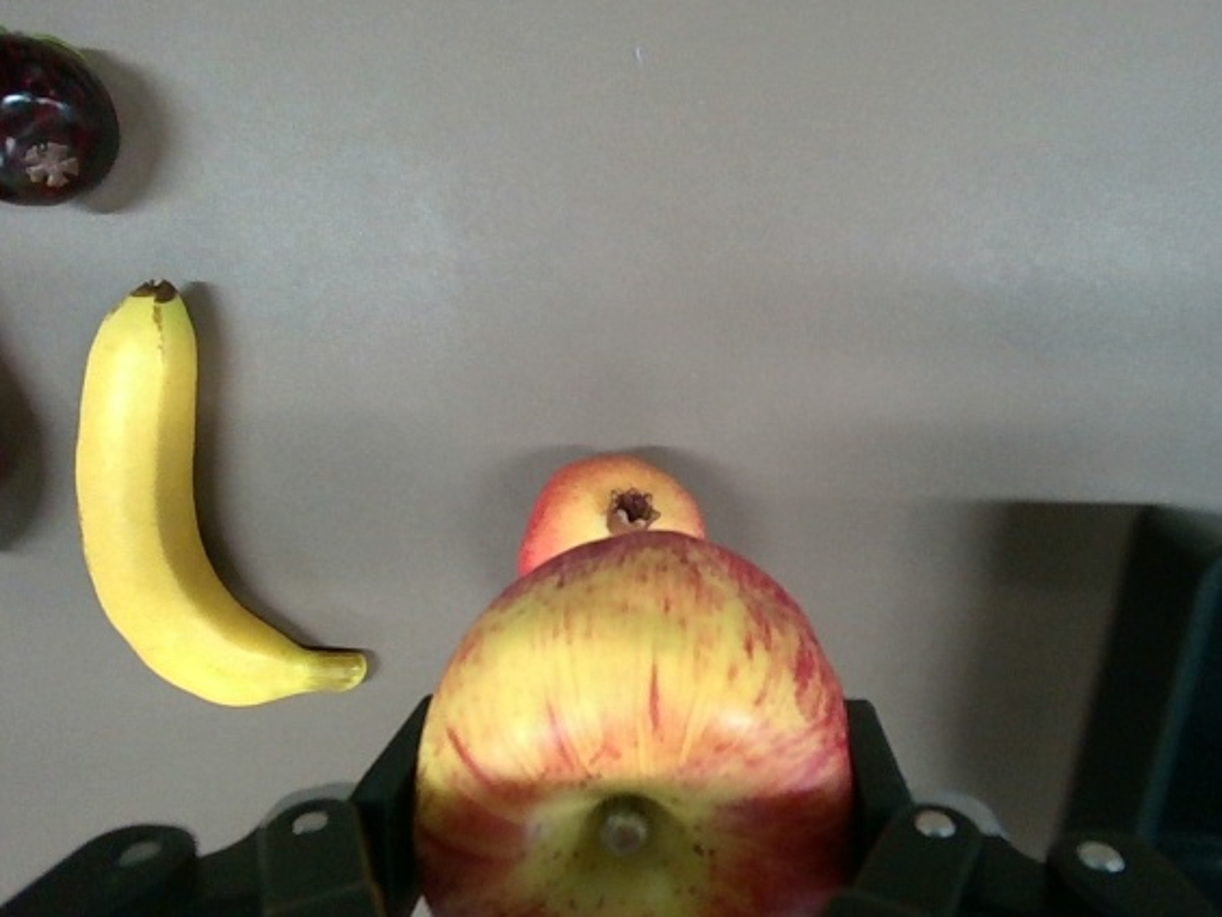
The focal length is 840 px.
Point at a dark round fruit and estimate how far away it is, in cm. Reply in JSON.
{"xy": [57, 120], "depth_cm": 30.4}
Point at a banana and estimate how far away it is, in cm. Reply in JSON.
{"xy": [163, 597], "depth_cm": 34.8}
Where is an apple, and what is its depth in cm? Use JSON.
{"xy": [635, 753], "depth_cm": 11.2}
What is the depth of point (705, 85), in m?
0.347
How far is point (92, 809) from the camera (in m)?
0.406
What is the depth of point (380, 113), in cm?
34.6
